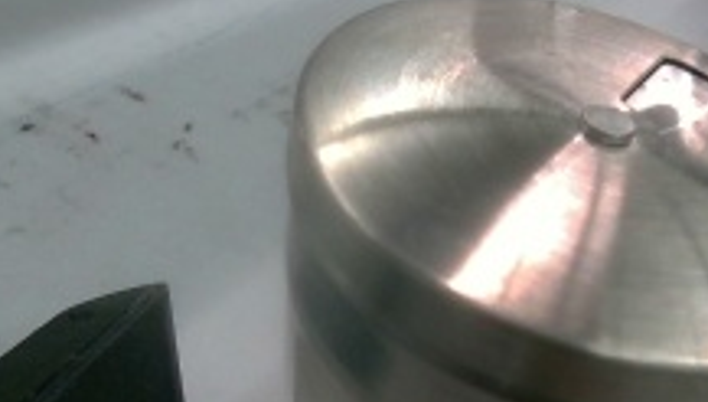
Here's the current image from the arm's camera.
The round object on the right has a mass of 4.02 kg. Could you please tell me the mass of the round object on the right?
4.02 kg

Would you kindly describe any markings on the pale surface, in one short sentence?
It has a scattering of small dark reddish-brown specks and faint smudges.

Camera-to-surface at (272, 93) range, in millimeters?
241 millimetres

The surface at (292, 96) closer than the surface at (151, 155)? Return a boolean.
false

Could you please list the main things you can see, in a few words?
A shiny metal canister, a pale surface and a dark gripper finger.

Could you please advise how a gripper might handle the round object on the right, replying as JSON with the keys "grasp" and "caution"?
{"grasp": "Hold it around its upright side with a steady, even grip", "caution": "Its smooth surface may be slippery and the top might come loose, so avoid lifting by the top alone"}

From this vantage point, how far off is the jar at (572, 292), in millimeters?
41 millimetres

